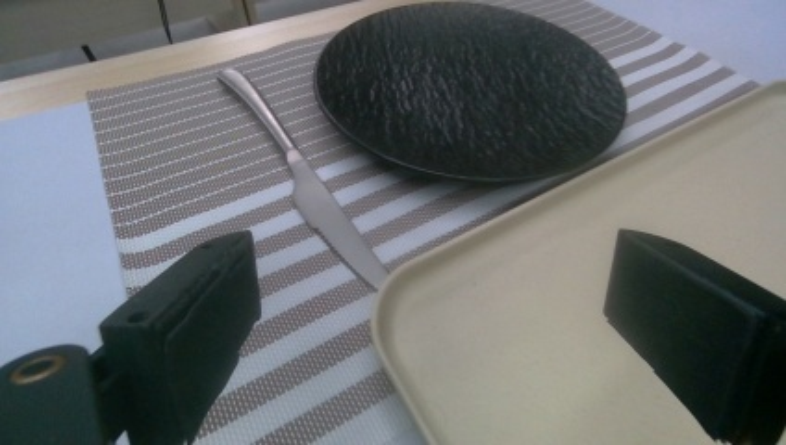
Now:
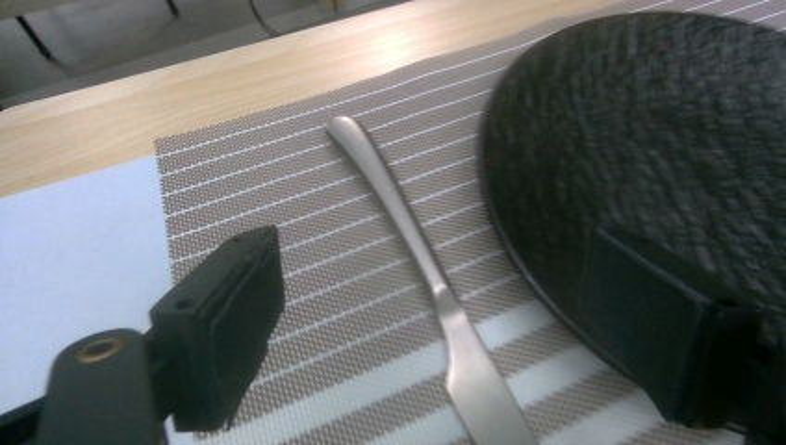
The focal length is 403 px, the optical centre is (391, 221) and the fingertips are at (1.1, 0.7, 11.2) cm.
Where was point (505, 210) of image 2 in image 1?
[328, 100]
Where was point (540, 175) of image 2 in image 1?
[358, 87]
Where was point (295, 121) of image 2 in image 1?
[196, 78]
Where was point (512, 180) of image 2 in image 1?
[337, 87]
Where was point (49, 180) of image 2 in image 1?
out of view
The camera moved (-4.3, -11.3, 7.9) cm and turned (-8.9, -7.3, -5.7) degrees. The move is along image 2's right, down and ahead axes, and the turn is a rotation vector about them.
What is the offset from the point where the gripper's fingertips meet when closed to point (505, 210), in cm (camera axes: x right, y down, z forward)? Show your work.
Match in image 1: (328, 100)
Lens distortion: small
Without the rotation = (328, 100) rotated by (8.9, 7.3, 5.7) degrees = (394, 26)
Parallax in y = 26 - 210 = -184 px
Pixels from centre = 26 - 221 = -195 px
Depth = (focal length * move down - pixels from centre * move ahead) / parallax = (403 * (-11.3) - (-195) * 7.9) / (-184) = (-4553.9 - (-1540.5)) / (-184) = -3013.4 / (-184) = 16.4 cm
Right of the camera = (x - centre x) * depth / focal length = (505 - 391) * 16.4 / 403 = 4.6 cm
Down from the camera = (y - centre y) * depth / focal length = (210 - 221) * 16.4 / 403 = -0.4 cm
Offset = (right, down, depth) - fingertips = (4.6, -0.4, 16.4) - (1.1, 0.7, 11.2) = (3.5, -1.1, 5.2) cm
Between the fingers? no
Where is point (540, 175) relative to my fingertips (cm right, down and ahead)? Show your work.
Match in image 1: (358, 87)
Lens distortion: small
Without the rotation = (358, 87) rotated by (8.9, 7.3, 5.7) degrees = (427, 13)
Parallax in y = 13 - 175 = -162 px
Pixels from centre = 13 - 221 = -208 px
Depth = (focal length * move down - pixels from centre * move ahead) / parallax = (403 * (-11.3) - (-208) * 7.9) / (-162) = (-4553.9 - (-1643.2)) / (-162) = -2910.7 / (-162) = 18.0 cm
Right of the camera = (x - centre x) * depth / focal length = (540 - 391) * 18.0 / 403 = 6.7 cm
Down from the camera = (y - centre y) * depth / focal length = (175 - 221) * 18.0 / 403 = -2.1 cm
Offset = (right, down, depth) - fingertips = (6.7, -2.1, 18.0) - (1.1, 0.7, 11.2) = (5.6, -2.8, 6.8) cm
Between the fingers? no
